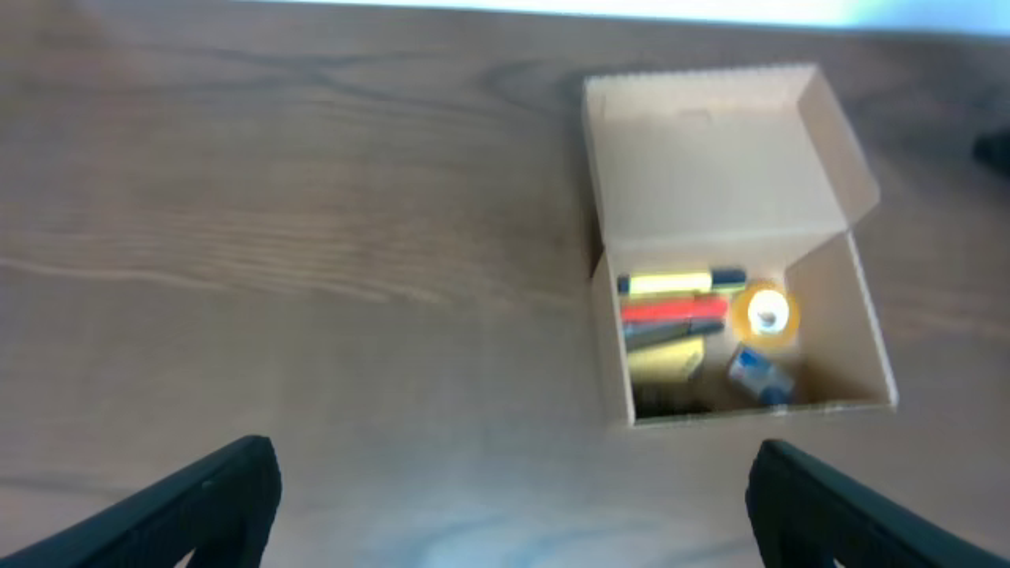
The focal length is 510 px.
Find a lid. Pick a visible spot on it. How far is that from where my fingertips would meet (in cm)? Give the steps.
Where the fingertips would meet: pixel (503, 465), depth ≈ 9.5 cm
Lid: pixel (728, 155), depth ≈ 43.1 cm
Forward = object depth - fingertip depth = 43.1 - 9.5 = 33.6 cm
Right of the fingertips ≈ 18.6 cm
Down from the fingertips ≈ -14.3 cm
Distance = sqrt(forward^2 + right^2 + down^2) = sqrt(33.6^2 + 18.6^2 + (-14.3)^2) = 41.0 cm
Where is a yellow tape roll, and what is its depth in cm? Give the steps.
Pixel: (763, 308)
Opposite edges: (742, 293), (790, 341)
Size in pixels = sqrt((790 - 742)^2 + (341 - 293)^2) = 68 px
True size ≈ 6.0 cm
Distance = focal length * true size / size in pixels = 510 * 6.0 / 68 = 45.0 cm
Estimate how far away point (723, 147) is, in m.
0.436
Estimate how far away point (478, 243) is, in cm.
50.3
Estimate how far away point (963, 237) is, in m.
0.498
